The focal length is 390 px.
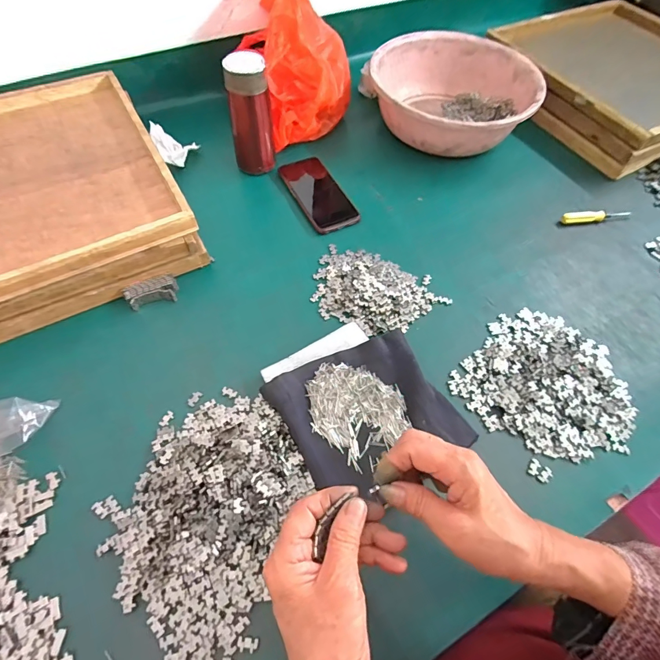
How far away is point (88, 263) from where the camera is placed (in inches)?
18.29

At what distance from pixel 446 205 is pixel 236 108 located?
1.173 feet

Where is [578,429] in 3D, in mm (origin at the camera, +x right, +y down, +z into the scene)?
(281, 112, 444)

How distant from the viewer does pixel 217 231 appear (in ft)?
1.929

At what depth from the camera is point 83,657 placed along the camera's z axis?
332mm

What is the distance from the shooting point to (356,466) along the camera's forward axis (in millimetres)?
408

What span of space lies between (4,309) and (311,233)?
39.5cm

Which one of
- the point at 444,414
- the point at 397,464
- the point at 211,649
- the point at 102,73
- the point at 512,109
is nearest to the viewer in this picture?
the point at 397,464

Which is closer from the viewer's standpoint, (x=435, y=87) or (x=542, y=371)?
(x=542, y=371)

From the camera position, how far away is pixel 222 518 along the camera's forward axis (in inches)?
14.68

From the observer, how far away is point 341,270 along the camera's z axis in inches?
21.76

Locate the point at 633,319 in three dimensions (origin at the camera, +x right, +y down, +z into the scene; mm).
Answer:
(411, -15, 532)

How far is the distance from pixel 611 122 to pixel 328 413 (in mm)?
667

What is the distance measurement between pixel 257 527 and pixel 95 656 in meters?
0.162

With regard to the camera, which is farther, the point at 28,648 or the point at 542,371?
the point at 542,371

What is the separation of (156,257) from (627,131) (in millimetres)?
746

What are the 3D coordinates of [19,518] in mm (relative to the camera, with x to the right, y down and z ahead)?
(-299, 182, 378)

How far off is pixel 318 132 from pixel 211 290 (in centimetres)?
36.3

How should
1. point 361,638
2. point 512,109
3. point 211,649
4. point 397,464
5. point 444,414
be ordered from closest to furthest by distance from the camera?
1. point 361,638
2. point 397,464
3. point 211,649
4. point 444,414
5. point 512,109

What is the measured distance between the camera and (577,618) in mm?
301

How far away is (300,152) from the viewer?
0.697 metres

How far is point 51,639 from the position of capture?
13.12 inches

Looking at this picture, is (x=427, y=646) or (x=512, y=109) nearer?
(x=427, y=646)
